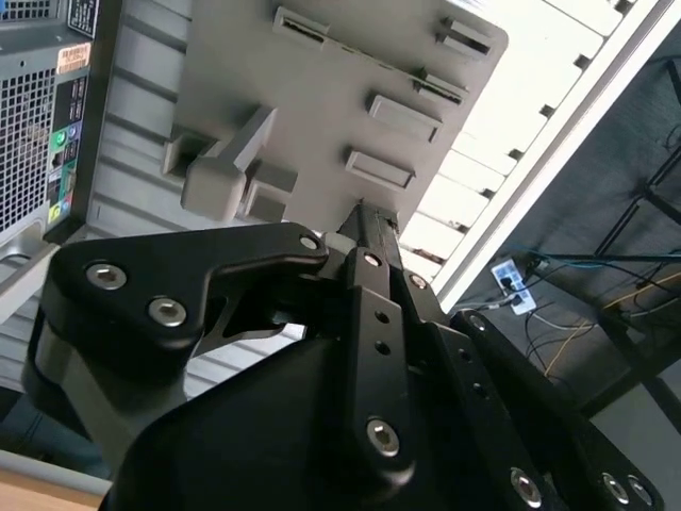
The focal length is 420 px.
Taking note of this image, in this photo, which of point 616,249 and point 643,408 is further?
point 643,408

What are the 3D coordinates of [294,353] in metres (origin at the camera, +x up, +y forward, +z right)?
(-0.020, 0.084, -0.009)

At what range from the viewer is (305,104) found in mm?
330

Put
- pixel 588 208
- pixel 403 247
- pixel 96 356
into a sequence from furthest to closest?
pixel 588 208
pixel 403 247
pixel 96 356

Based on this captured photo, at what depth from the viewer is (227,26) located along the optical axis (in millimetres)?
303

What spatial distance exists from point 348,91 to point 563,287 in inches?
51.61

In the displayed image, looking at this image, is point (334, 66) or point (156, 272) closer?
point (156, 272)

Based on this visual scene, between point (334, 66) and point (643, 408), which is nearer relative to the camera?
point (334, 66)

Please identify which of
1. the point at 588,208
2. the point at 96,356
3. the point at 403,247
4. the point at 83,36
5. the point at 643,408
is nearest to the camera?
the point at 96,356

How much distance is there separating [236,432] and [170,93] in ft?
1.10

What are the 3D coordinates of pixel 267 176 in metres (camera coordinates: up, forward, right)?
(0.061, 0.338, -0.057)

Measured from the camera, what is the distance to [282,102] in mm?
330

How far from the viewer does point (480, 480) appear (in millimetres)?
67

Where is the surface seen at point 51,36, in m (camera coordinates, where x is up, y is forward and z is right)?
(0.140, 0.270, -0.186)

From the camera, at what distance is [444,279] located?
42.1 centimetres

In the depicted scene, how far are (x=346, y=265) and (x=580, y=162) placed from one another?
1302 millimetres

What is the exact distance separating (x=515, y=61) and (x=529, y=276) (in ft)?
3.86

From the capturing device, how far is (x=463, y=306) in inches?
58.98

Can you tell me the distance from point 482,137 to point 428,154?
47 mm

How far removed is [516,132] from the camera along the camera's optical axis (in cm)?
34.2

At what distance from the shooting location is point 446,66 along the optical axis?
0.31 meters

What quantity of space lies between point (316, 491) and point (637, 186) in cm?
148.0

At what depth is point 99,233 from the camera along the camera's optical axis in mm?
409
